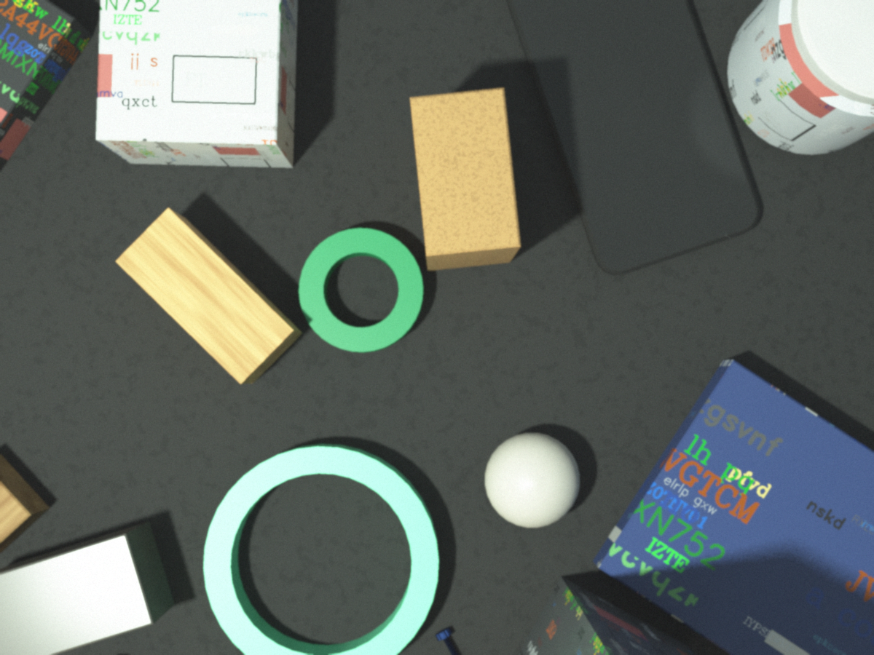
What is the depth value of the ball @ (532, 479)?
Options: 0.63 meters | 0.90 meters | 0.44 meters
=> 0.63 meters
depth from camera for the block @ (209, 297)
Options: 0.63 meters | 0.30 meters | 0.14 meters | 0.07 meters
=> 0.63 meters
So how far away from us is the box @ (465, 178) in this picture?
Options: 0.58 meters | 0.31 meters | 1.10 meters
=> 0.58 meters
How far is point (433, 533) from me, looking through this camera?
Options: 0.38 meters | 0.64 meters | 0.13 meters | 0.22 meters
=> 0.64 meters
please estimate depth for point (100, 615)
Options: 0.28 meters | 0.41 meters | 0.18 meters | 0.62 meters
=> 0.62 meters
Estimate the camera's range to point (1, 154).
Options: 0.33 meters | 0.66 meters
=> 0.66 meters
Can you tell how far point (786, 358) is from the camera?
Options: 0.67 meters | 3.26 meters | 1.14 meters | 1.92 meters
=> 0.67 meters
